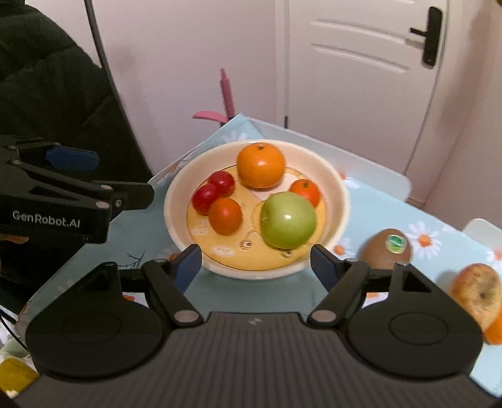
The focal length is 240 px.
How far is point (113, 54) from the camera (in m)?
0.485
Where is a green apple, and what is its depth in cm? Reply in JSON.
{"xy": [288, 219], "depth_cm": 19.9}
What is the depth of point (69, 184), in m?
0.092
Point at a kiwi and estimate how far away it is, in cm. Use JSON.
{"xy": [387, 249], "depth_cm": 18.9}
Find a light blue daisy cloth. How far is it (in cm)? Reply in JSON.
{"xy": [392, 213], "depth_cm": 25.7}
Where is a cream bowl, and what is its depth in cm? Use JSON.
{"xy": [175, 194], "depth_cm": 25.8}
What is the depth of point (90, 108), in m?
0.399
